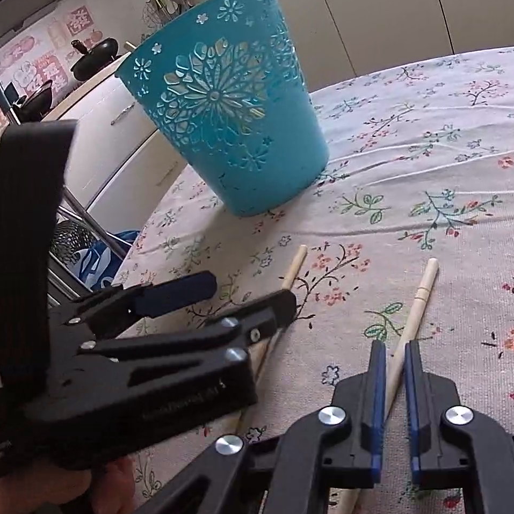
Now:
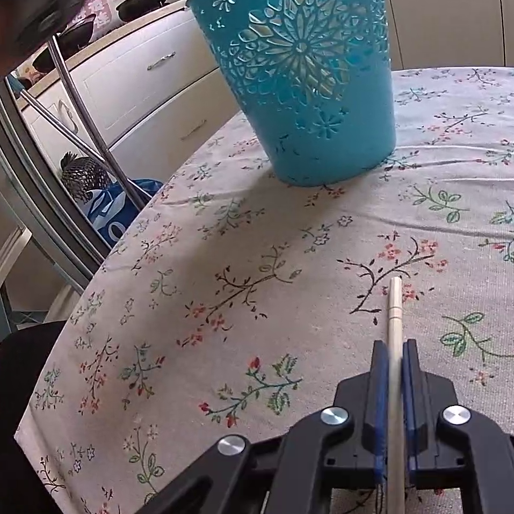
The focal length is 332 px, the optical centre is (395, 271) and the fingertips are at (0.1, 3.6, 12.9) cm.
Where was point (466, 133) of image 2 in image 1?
[392, 133]
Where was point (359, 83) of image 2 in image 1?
[275, 113]
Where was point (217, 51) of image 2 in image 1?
[149, 114]
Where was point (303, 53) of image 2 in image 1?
[218, 101]
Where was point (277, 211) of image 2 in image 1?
[230, 243]
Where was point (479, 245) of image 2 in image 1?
[399, 239]
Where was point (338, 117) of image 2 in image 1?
[263, 148]
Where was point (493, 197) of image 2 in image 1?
[413, 191]
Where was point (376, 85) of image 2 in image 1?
[294, 111]
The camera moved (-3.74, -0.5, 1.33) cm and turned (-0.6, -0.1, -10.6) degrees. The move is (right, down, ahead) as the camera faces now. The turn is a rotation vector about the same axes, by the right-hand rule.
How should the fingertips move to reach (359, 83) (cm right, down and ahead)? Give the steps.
Same point in image 1: (275, 113)
Lens distortion: too large to triangulate
Depth: about 17.9 cm
Right of the camera: about -2.3 cm
Down from the camera: about -11.6 cm
Offset = (right, down, depth) - fingertips = (-2.3, -11.6, 17.9) - (0.1, 3.6, 12.9) = (-2.4, -15.2, 5.0) cm
Would closing now pinch that exact spot? no
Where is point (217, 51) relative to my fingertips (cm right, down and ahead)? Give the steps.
Same point in image 1: (149, 114)
Lens distortion: too large to triangulate
Depth: about 14.7 cm
Right of the camera: about -10.9 cm
Down from the camera: about -13.5 cm
Offset = (right, down, depth) - fingertips = (-10.9, -13.5, 14.7) - (0.1, 3.6, 12.9) = (-11.0, -17.1, 1.8) cm
Would closing now pinch that exact spot? no
